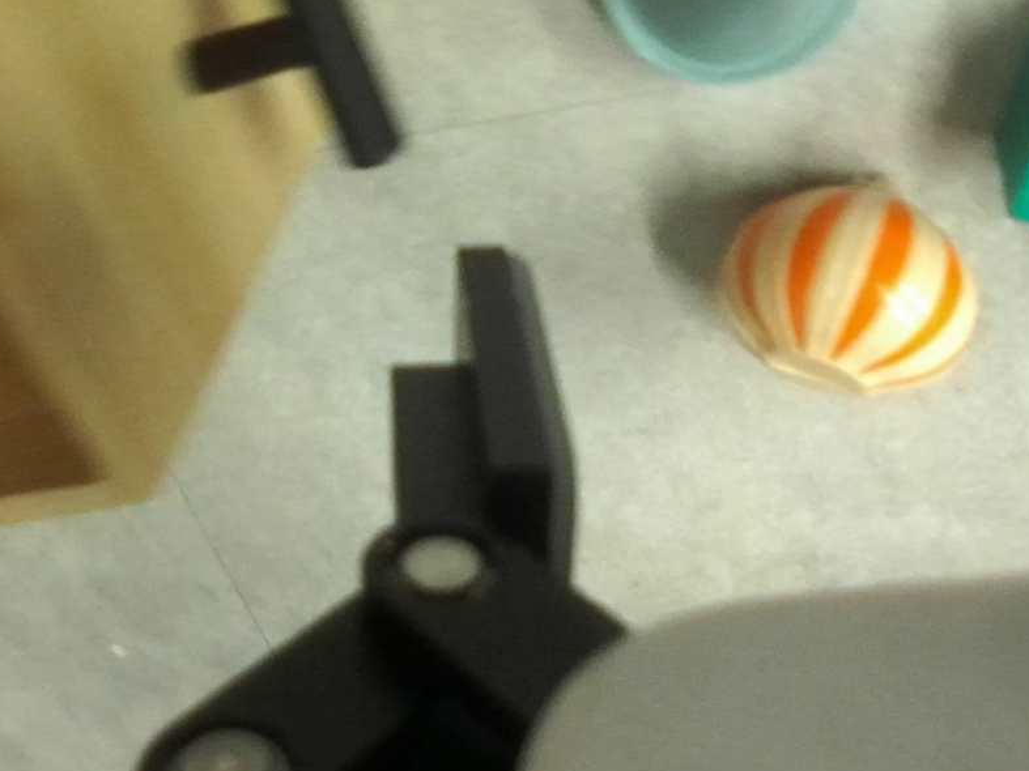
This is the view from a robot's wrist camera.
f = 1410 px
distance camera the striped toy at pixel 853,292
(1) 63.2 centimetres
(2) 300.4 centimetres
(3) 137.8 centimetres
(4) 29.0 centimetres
(4) 29.0 centimetres
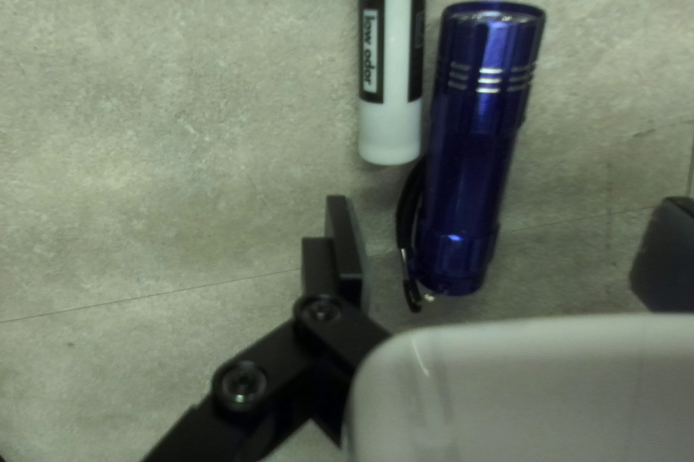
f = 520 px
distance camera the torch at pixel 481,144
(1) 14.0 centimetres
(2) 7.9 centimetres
(1) 14.0 centimetres
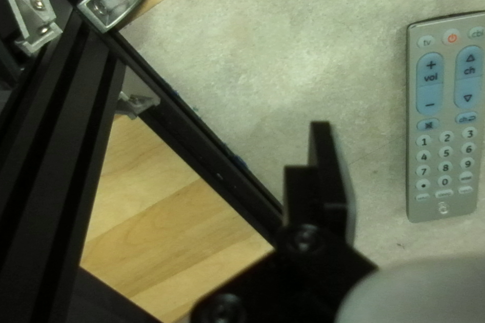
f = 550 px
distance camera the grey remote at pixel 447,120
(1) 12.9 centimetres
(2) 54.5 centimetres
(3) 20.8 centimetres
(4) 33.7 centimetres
(4) 33.7 centimetres
